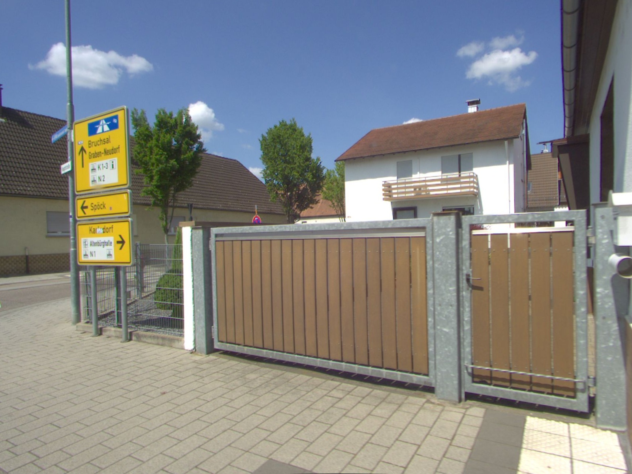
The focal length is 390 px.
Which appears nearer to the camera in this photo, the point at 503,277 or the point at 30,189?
the point at 503,277

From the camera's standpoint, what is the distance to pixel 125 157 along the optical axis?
571cm

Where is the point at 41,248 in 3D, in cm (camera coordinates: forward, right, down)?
(2089, -1416, 59)

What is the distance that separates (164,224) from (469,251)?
23.4m

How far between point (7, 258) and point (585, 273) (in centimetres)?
2372

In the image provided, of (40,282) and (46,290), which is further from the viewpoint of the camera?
(40,282)

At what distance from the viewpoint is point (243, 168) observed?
125 ft

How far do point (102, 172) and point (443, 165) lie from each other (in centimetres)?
1930

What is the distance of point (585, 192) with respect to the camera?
674 cm

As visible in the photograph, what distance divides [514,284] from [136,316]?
21.7ft

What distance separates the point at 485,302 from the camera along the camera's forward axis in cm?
324

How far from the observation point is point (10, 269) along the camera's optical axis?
19.7 m

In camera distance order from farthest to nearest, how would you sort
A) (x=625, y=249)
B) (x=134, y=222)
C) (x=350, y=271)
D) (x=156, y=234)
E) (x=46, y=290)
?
(x=156, y=234)
(x=46, y=290)
(x=134, y=222)
(x=350, y=271)
(x=625, y=249)

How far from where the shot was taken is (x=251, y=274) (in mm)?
4712

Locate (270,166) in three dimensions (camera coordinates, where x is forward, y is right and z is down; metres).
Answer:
(32.94, -3.80, -5.69)

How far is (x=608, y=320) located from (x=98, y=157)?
7163mm

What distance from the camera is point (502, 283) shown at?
3.18 meters

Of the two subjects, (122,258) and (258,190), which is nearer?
(122,258)

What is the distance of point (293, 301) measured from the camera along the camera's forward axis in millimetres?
4384

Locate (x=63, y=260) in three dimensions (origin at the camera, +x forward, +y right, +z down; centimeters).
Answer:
(2172, -1358, 123)

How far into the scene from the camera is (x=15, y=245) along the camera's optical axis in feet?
65.2

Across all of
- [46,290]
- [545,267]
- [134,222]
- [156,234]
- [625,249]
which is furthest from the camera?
[156,234]

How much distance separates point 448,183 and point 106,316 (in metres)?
18.7
